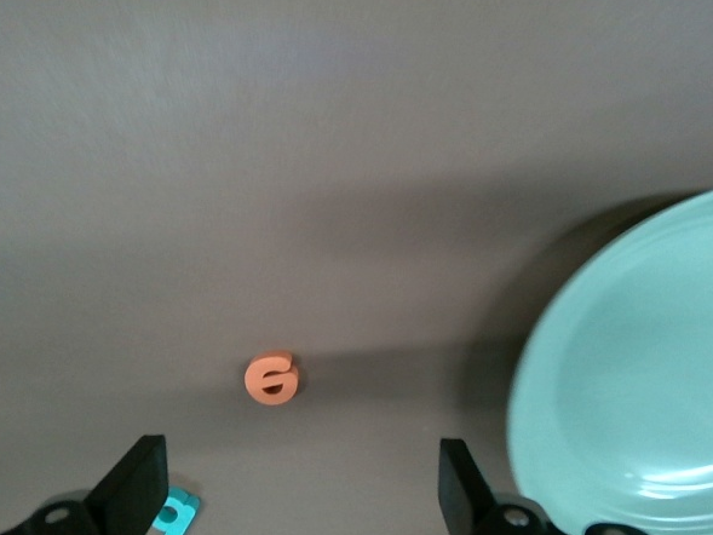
(1) Is the gripper currently to the right of the blue plate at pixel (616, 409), so that it must move left?
Solution: No
